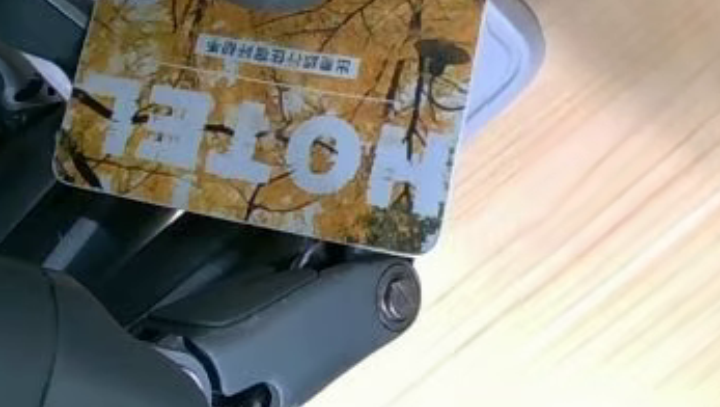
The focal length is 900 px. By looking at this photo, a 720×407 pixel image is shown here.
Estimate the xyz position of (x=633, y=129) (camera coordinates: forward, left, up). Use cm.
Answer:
(24.9, -7.6, 2.1)

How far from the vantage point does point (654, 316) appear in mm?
288

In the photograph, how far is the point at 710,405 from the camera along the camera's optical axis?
31.5 centimetres

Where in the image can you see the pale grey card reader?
(513, 63)

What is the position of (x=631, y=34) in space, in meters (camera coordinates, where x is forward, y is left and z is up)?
(0.233, -0.071, 0.045)

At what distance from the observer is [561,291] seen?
0.275 metres

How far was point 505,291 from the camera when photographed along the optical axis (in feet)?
0.892

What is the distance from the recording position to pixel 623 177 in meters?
0.257

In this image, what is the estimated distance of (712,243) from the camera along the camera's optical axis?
10.86 inches

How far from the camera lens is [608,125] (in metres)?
0.247

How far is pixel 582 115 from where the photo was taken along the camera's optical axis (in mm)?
244

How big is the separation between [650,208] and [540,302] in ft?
0.141

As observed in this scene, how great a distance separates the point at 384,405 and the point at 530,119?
104mm
